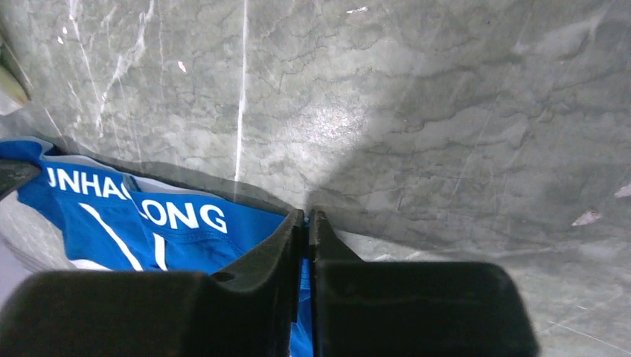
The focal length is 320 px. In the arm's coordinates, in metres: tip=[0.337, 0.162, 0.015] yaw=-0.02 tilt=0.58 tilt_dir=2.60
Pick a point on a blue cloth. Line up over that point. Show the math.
Blue cloth: at (176, 223)
Spot straight below the gripper: (313, 212)
Error right in the image: about -0.087 m
Error up in the image: about -0.033 m
Image right, in the arm's axes = (cos(yaw), sin(yaw)) = (cos(-0.02), sin(-0.02)) = (1.000, -0.020)
Image up, in the arm's axes = (-sin(yaw), cos(yaw)) = (0.020, 1.000)
Move = error right * image right + error up * image up = -0.087 * (1.000, -0.020) + (-0.033) * (0.020, 1.000) = (-0.088, -0.031) m
Goal = tip + move = (0.337, 0.162) + (-0.088, -0.031) = (0.249, 0.131) m
Distance to move = sqrt((-0.088)^2 + (-0.031)^2) = 0.093 m
Lined up to begin with (within 0.02 m)? 0.093 >= 0.02, so no
